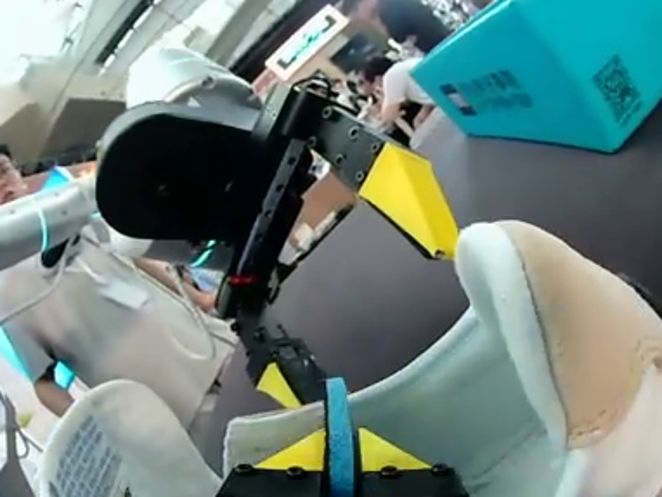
Taking 2in as the threshold, is the insole at (335, 433) beyond it from the camera?
Yes
Quick one: depth of point (162, 89)?
The camera sees point (162, 89) at a depth of 8.9in.
What's the camera depth reading for point (309, 137)?
Point (309, 137) appears at a camera distance of 6.0in.
How far off is point (338, 212) from whoever took this picture?
In this image, the depth of point (338, 212) is roughly 103.1in.
Camera-to-shoe at (571, 393) range?
The depth of the shoe at (571, 393) is 1.9in.
What's the 3D distance the shoe at (571, 393) to the insole at (335, 433)?
The straight-line distance between the shoe at (571, 393) and the insole at (335, 433) is 2.6in.
